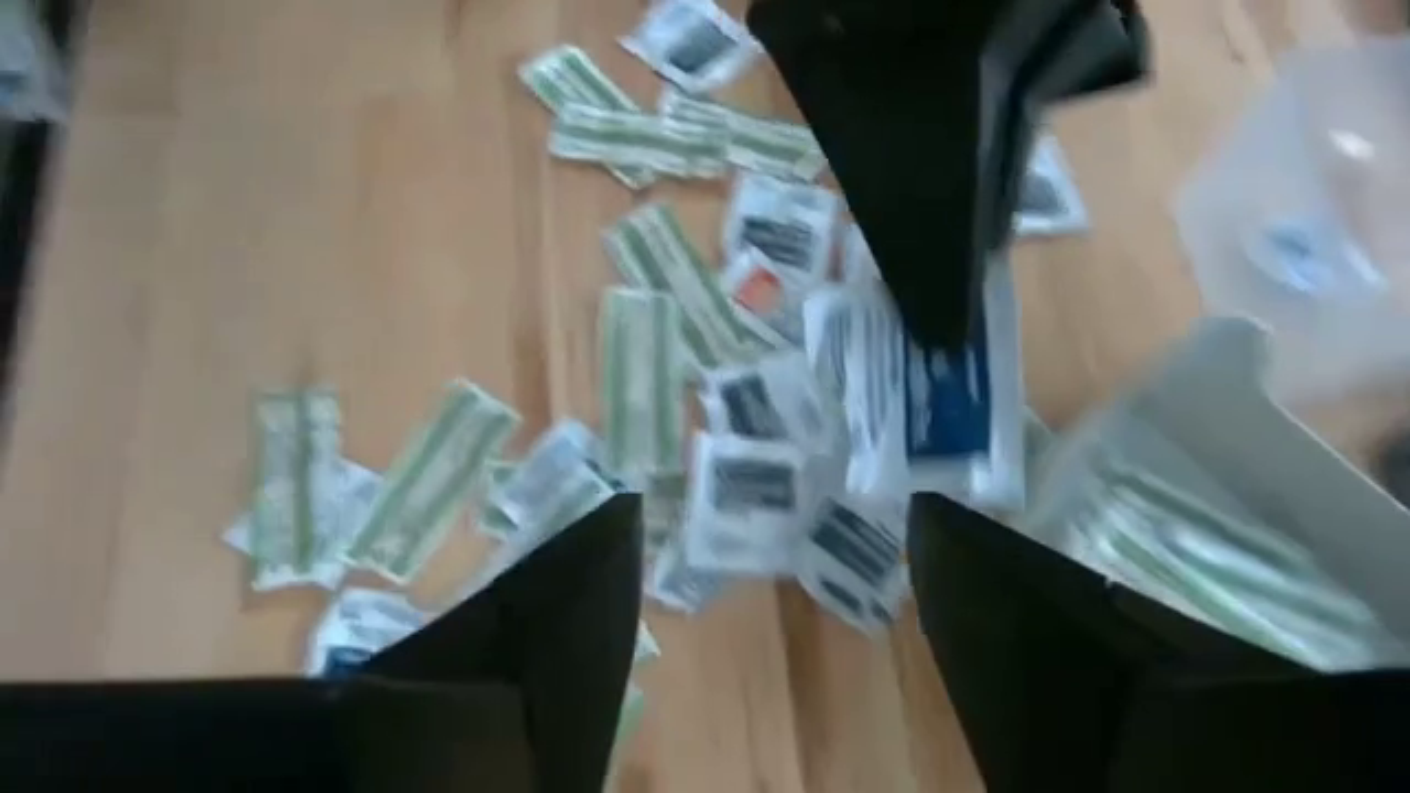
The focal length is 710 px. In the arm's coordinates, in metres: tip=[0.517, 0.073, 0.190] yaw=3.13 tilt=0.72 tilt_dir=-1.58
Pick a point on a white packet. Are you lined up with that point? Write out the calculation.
White packet: pixel (781, 216)
Where the gripper would land if lowered straight down: (744, 608)
Gap right in the picture ≈ 0.020 m
Gap up in the picture ≈ 0.182 m
Picture right, in the arm's axes = (cos(yaw), sin(yaw)) = (cos(3.13), sin(3.13)) = (-1.000, 0.012)
Picture up, in the arm's axes = (-sin(yaw), cos(yaw)) = (-0.012, -1.000)
Move = gap right · picture right + gap up · picture up = 0.020 · (-1.000, 0.012) + 0.182 · (-0.012, -1.000) = (-0.022, -0.182) m
New position = tip + move = (0.517, 0.073) + (-0.022, -0.182) = (0.495, -0.109) m
Distance to move = √((-0.022)² + (-0.182)²) = 0.183 m
Lined up (within 0.02 m)? 0.183 ≥ 0.02, so no
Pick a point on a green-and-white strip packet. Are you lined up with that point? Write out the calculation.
Green-and-white strip packet: pixel (437, 470)
Where the gripper would land if lowered straight down: (744, 608)
Gap right in the picture ≈ -0.130 m
Gap up in the picture ≈ 0.056 m
Picture right, in the arm's axes = (cos(yaw), sin(yaw)) = (cos(3.13), sin(3.13)) = (-1.000, 0.012)
Picture up, in the arm's axes = (-sin(yaw), cos(yaw)) = (-0.012, -1.000)
Move = gap right · picture right + gap up · picture up = -0.130 · (-1.000, 0.012) + 0.056 · (-0.012, -1.000) = (0.129, -0.058) m
New position = tip + move = (0.517, 0.073) + (0.129, -0.058) = (0.646, 0.015) m
Distance to move = √(0.129² + (-0.058)²) = 0.141 m
Lined up (within 0.02 m)? 0.141 ≥ 0.02, so no
